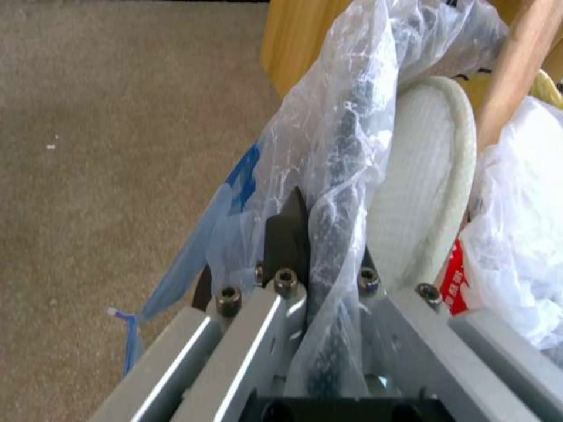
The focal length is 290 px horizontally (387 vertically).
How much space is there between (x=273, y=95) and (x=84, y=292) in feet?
1.690

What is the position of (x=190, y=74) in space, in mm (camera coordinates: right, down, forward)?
(-208, -246, 668)

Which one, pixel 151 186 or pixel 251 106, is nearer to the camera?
pixel 151 186

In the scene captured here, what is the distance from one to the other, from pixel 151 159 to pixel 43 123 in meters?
0.185

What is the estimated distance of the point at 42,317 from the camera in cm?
36.0

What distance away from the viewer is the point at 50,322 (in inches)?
14.16

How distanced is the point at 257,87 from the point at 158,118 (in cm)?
25.7

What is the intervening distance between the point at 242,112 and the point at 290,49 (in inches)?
6.36

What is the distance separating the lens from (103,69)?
0.592 metres

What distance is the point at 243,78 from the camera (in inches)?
28.27

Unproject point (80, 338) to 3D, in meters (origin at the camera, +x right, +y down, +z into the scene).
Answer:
(-0.255, 0.120, 0.360)

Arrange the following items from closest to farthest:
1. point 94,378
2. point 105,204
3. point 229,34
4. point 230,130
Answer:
point 94,378 < point 105,204 < point 230,130 < point 229,34

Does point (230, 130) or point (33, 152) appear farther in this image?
point (230, 130)

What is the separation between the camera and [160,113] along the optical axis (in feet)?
1.909

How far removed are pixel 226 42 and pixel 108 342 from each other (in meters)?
0.631

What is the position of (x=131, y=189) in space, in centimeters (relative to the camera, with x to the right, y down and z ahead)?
(-25.1, -3.1, 48.2)

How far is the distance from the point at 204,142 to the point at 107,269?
25.9cm

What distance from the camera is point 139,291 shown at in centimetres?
40.9

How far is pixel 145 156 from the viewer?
521 mm

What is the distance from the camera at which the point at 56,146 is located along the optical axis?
1.568 feet

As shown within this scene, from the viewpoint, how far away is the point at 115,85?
1.906 ft

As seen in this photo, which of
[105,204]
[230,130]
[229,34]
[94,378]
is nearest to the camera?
[94,378]
